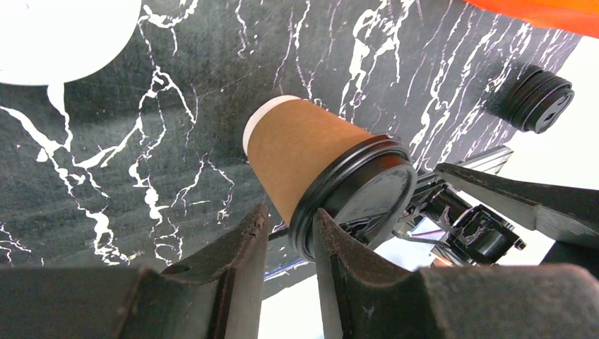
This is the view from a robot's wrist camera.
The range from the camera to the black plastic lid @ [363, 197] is 16 cm.
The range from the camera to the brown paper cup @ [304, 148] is 17 cm.
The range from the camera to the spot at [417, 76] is 30 cm.
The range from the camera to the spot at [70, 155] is 16 cm.
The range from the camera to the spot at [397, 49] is 26 cm.
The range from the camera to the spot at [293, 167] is 17 cm.
